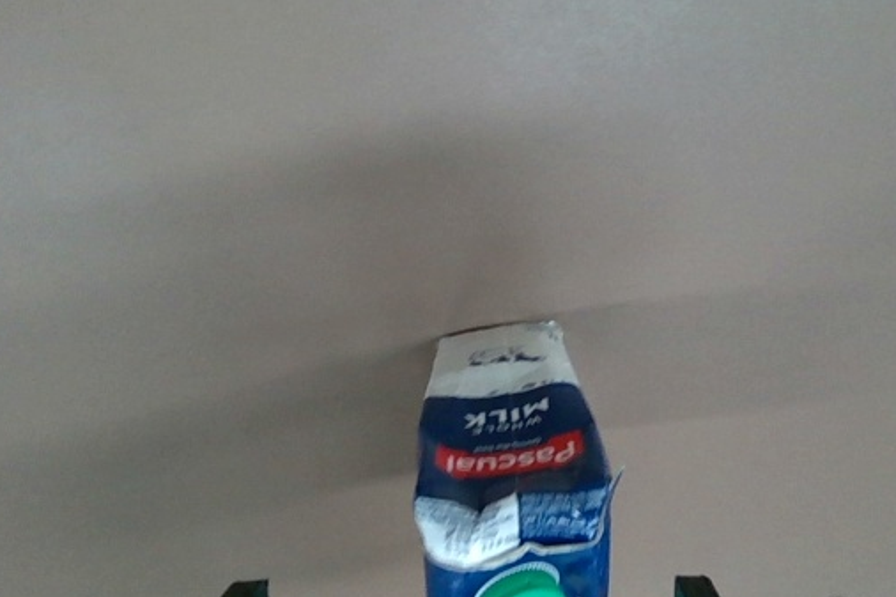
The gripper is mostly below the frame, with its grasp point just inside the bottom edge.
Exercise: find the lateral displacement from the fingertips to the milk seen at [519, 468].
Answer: Right by 12 millimeters
